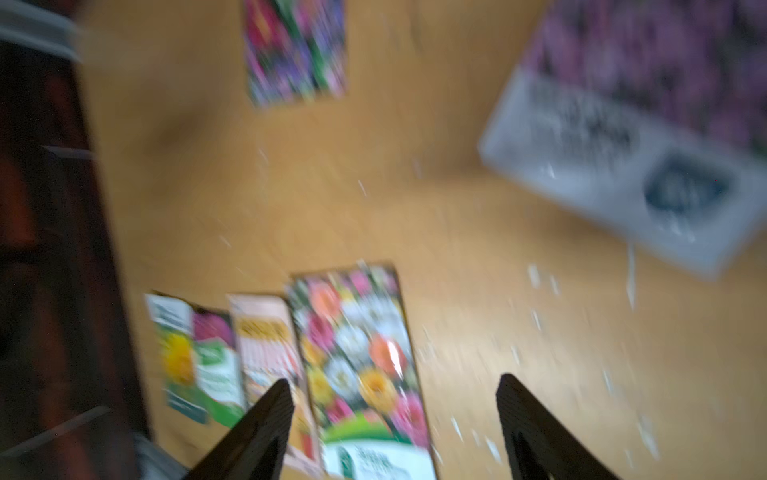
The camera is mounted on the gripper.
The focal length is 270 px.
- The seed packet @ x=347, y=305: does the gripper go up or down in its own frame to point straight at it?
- down
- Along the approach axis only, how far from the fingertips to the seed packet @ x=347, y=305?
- around 11 cm
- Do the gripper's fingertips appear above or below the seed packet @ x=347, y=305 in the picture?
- below
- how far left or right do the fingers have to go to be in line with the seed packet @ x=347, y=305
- 3 cm left
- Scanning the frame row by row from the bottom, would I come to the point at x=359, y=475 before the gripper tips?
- yes
